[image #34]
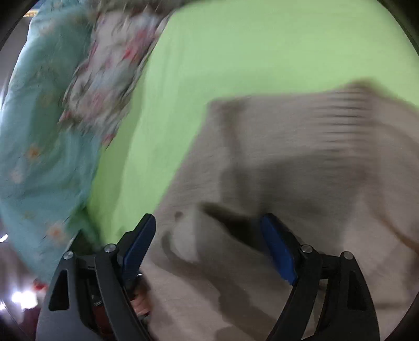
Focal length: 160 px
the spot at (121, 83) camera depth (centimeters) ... 31.4
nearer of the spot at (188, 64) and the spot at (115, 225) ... spot at (188, 64)
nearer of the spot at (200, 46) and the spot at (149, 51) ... spot at (200, 46)
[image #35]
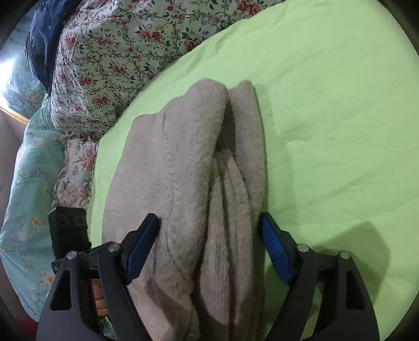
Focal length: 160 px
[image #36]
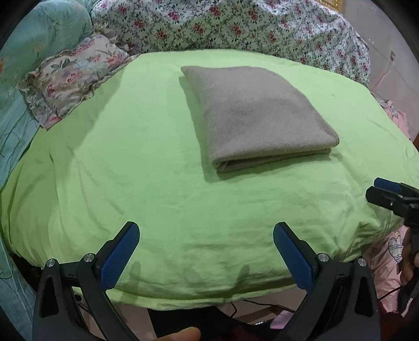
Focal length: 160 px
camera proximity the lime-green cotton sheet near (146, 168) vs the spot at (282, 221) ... spot at (282, 221)
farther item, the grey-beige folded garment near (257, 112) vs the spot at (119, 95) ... spot at (119, 95)
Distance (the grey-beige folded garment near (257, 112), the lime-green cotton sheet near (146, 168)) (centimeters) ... 17.2
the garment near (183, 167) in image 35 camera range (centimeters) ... 11.4
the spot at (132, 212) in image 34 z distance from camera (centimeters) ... 25.7
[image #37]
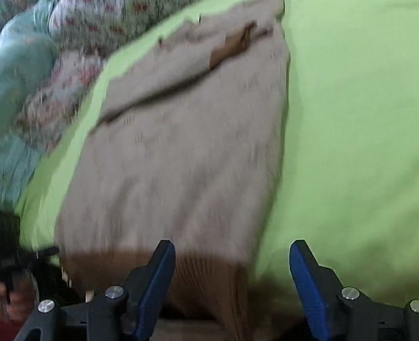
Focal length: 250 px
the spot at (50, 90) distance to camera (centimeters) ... 74.4
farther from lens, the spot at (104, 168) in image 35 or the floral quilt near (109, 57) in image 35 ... spot at (104, 168) in image 35
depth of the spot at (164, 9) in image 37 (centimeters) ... 63.7
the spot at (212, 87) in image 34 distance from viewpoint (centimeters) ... 14.3
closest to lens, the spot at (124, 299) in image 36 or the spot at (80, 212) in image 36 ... spot at (124, 299) in image 36
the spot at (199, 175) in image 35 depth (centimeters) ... 10.4
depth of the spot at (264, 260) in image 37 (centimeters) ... 14.4
